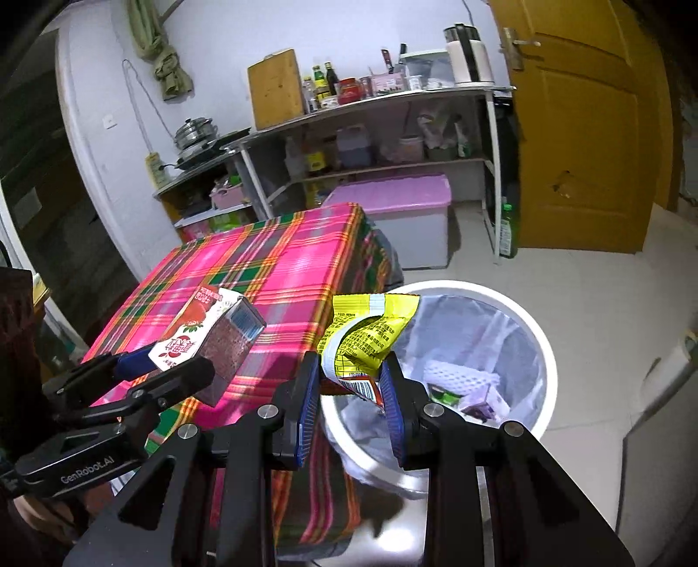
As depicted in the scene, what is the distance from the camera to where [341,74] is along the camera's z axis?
3.313 feet

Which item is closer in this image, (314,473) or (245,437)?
(245,437)

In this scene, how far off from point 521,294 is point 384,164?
2.726 feet

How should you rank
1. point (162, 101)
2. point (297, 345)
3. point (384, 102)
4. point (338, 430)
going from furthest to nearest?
point (162, 101)
point (384, 102)
point (297, 345)
point (338, 430)

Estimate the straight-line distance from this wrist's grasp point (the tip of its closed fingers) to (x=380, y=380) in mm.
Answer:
23

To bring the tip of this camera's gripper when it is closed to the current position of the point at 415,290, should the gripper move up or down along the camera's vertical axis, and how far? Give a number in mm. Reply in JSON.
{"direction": "up", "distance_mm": 40}

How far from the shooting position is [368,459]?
0.193m

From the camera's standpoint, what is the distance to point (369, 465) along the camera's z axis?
0.189 m

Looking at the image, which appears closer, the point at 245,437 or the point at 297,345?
the point at 245,437

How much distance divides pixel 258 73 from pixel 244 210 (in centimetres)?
82.6

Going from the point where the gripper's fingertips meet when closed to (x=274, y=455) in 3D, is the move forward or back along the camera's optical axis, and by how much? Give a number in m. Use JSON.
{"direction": "back", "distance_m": 0.066}

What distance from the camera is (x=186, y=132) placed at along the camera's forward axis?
1220 mm

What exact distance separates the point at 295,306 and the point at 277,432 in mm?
262

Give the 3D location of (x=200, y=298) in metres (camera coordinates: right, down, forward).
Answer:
(-0.105, 0.004, 0.171)

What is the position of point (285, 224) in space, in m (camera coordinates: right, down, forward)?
(-0.131, -0.146, 0.548)

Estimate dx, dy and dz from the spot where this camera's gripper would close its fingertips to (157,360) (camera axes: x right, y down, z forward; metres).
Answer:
(-0.124, 0.007, 0.009)

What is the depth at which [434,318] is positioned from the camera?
0.343m

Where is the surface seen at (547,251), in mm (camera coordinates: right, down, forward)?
(935, -194, 988)

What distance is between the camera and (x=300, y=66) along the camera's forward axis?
102.3cm

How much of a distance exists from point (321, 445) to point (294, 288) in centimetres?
20.2

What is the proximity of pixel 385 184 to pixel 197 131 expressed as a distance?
1.225 metres

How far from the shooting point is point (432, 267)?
110.3cm

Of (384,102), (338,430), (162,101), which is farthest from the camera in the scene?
(162,101)

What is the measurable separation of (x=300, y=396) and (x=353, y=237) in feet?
1.296

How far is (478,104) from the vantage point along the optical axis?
90.5cm

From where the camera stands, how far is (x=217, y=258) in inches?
20.66

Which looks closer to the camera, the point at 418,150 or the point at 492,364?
the point at 492,364
